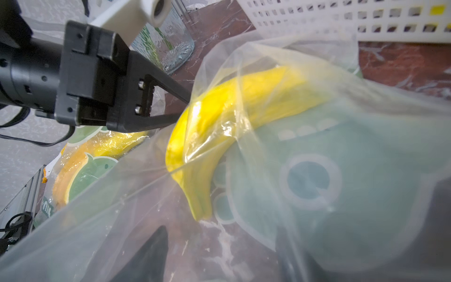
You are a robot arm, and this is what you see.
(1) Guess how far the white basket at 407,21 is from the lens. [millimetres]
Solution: Approximately 127 mm.
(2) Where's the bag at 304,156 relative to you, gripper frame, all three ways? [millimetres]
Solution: 67 mm to the right; 22 mm up; 47 mm forward.
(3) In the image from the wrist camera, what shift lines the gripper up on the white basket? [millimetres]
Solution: 149 mm to the right; 112 mm up.
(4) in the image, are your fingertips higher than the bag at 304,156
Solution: No.
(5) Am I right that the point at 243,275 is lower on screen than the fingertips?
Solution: Yes.
